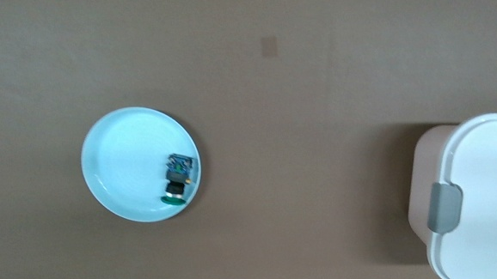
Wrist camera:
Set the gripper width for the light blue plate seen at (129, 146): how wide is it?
18.6cm
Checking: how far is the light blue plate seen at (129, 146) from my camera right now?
53.1cm
